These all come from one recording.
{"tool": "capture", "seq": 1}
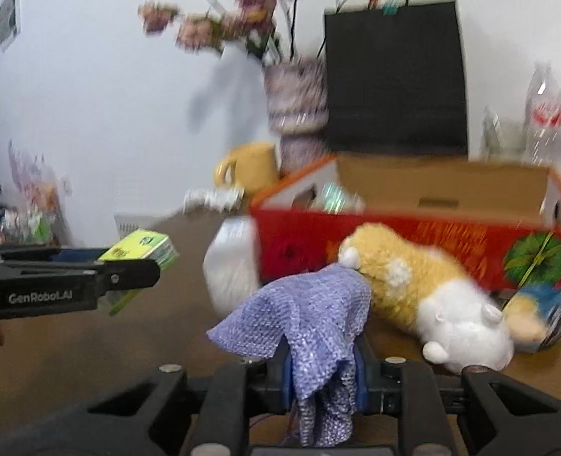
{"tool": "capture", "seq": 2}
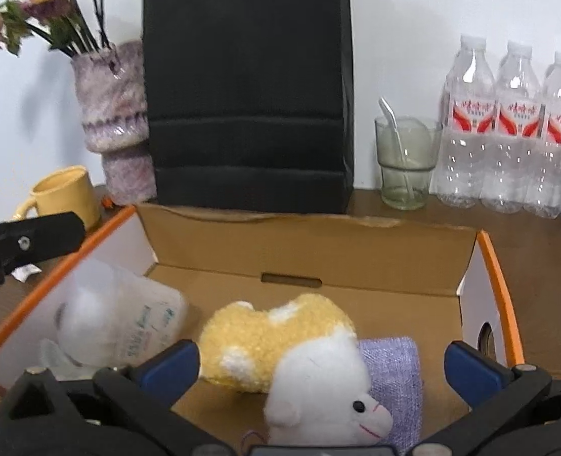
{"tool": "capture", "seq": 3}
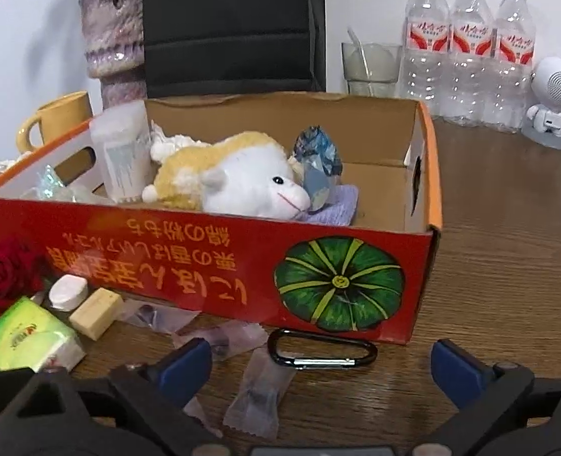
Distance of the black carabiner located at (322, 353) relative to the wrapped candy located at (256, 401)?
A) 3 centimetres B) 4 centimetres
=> B
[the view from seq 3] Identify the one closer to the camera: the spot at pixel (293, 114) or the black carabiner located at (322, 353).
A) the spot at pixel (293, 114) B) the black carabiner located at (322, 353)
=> B
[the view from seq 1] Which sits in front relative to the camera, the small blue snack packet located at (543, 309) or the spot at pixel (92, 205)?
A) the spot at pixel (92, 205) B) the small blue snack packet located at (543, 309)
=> B
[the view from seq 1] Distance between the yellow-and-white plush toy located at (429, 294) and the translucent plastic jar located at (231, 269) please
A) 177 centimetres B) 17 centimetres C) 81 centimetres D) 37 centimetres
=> B
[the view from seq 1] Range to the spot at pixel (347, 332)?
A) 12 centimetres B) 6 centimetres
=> A
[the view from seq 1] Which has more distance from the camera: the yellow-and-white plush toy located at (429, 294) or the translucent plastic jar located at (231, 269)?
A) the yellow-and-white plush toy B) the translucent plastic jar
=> B
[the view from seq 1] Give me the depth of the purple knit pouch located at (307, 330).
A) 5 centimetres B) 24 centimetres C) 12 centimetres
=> C
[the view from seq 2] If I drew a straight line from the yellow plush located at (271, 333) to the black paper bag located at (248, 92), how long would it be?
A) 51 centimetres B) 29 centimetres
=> B
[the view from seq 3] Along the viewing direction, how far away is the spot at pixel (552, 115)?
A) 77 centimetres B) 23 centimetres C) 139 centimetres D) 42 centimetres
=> D
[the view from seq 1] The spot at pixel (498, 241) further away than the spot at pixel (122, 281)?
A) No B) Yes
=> B
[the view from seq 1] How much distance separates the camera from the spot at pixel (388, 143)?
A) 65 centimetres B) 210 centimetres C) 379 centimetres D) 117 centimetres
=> A
